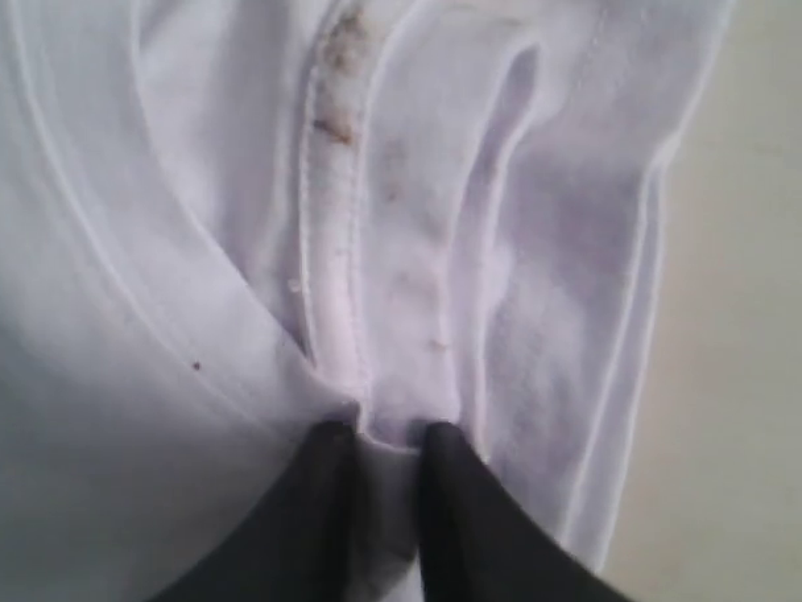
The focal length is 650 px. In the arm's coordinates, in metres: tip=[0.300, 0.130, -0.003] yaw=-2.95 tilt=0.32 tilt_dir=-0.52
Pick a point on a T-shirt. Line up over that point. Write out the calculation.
T-shirt: at (385, 436)
Where the gripper would land: (380, 464)
Error right in the picture ~ 0.004 m
Error up in the picture ~ 0.010 m
Picture right, in the arm's axes = (cos(yaw), sin(yaw)) = (cos(-2.95), sin(-2.95)) = (-0.982, -0.190)
Picture up, in the arm's axes = (-sin(yaw), cos(yaw)) = (0.190, -0.982)
Move = error right * picture right + error up * picture up = 0.004 * (-0.982, -0.190) + 0.010 * (0.190, -0.982) = (-0.002, -0.011) m
New position = tip + move = (0.300, 0.130) + (-0.002, -0.011) = (0.298, 0.119) m
Length of the move = sqrt((-0.002)**2 + (-0.011)**2) = 0.011 m
Lined up before moving (within 0.02 m)? 0.011 < 0.02, so yes
